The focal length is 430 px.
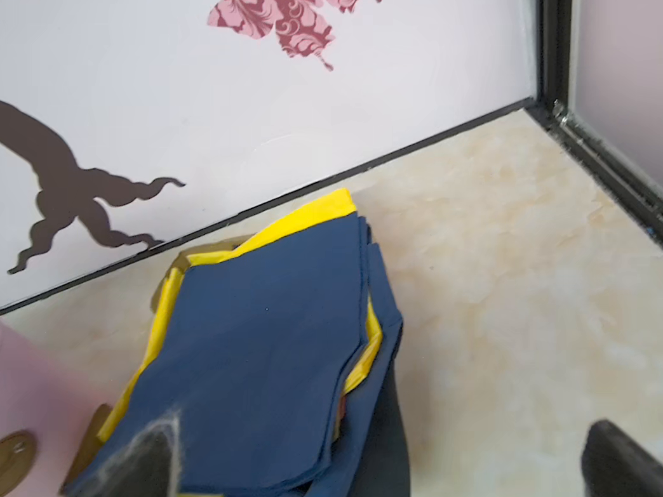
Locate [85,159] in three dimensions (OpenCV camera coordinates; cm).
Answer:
(-29.1, -10.4, 53.7)

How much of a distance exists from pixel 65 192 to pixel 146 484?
55.9 cm

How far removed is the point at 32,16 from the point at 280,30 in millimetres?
238

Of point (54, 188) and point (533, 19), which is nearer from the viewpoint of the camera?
point (533, 19)

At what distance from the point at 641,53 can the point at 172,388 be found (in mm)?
505

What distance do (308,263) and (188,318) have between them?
125mm

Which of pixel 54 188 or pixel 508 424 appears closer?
pixel 508 424

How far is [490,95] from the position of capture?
545 mm

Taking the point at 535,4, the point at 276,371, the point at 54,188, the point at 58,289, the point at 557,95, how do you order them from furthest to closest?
the point at 58,289 > the point at 54,188 > the point at 557,95 > the point at 535,4 > the point at 276,371

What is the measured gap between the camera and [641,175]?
0.432 meters

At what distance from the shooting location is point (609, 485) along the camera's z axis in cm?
8.9

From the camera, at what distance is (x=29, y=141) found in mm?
515

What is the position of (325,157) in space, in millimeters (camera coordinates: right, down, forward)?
(-6, -117, 571)

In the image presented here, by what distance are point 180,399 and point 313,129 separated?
329 mm

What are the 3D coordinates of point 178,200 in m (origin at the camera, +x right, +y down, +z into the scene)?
(-0.198, -0.063, 0.582)

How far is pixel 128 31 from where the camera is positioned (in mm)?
452

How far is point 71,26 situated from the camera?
443mm

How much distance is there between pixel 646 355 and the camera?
0.288 metres

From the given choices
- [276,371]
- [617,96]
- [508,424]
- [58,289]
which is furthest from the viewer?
[58,289]

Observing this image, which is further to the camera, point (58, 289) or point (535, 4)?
point (58, 289)

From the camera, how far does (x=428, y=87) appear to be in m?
0.530

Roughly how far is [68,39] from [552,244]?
1.688ft

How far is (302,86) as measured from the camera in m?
0.511
